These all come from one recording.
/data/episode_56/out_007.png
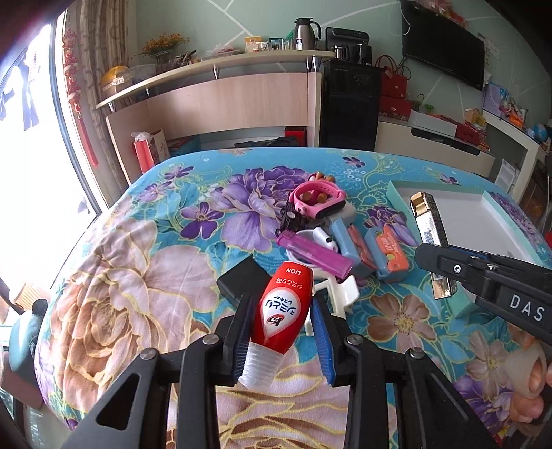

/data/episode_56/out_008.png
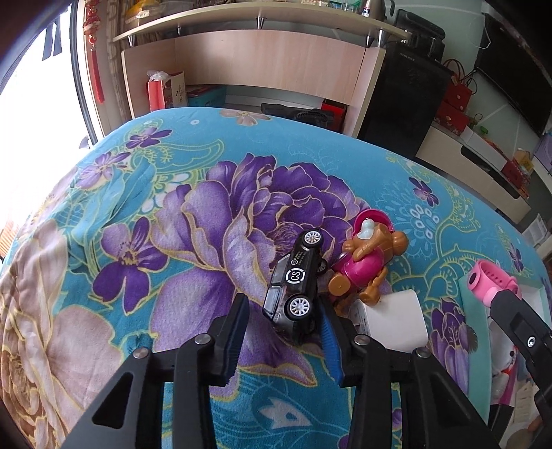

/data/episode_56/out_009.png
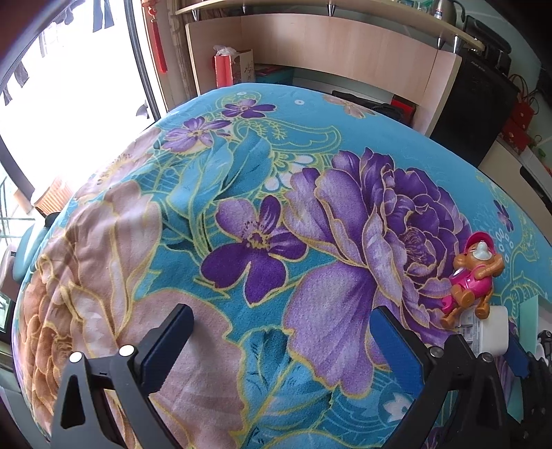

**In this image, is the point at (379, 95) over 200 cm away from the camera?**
no

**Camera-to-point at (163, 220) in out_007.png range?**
27 cm

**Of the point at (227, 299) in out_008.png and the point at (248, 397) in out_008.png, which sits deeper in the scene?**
the point at (227, 299) in out_008.png

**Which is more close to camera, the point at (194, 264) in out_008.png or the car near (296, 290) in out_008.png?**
the car near (296, 290) in out_008.png

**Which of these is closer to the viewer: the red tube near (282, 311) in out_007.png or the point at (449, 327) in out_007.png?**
the red tube near (282, 311) in out_007.png

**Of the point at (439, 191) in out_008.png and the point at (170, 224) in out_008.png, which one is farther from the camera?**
the point at (439, 191) in out_008.png

